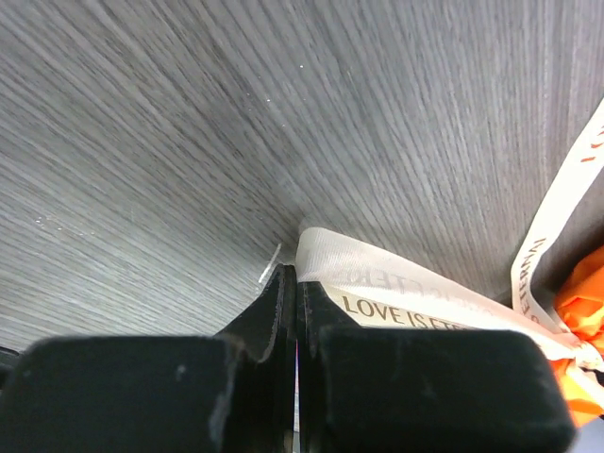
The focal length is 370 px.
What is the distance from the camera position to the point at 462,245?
18.7cm

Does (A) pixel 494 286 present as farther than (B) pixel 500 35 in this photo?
Yes

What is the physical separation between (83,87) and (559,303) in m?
0.270

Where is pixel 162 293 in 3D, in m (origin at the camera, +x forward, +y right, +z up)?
(0.147, -0.056, -0.026)

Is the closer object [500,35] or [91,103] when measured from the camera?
[91,103]

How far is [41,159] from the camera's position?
9.7cm

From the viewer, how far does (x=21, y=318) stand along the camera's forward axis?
134 mm

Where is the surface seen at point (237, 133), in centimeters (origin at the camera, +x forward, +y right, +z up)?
(10.8, -1.9, 2.8)

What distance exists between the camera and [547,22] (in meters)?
0.113

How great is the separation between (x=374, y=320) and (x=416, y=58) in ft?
0.343

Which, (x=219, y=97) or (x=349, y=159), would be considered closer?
(x=219, y=97)

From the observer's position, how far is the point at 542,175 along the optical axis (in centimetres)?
16.6

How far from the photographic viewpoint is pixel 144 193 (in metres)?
0.113

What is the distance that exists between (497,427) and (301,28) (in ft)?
0.309

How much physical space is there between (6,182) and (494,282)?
0.241 m

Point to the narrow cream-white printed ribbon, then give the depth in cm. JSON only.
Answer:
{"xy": [396, 293], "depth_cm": 16.8}

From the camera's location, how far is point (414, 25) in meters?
0.102

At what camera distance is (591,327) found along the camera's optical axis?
0.220 meters
